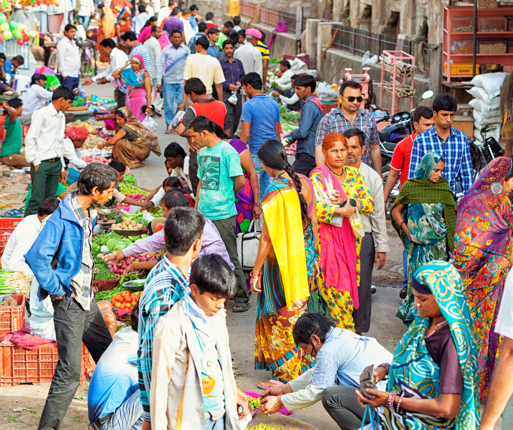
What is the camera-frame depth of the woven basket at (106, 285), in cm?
1218.7
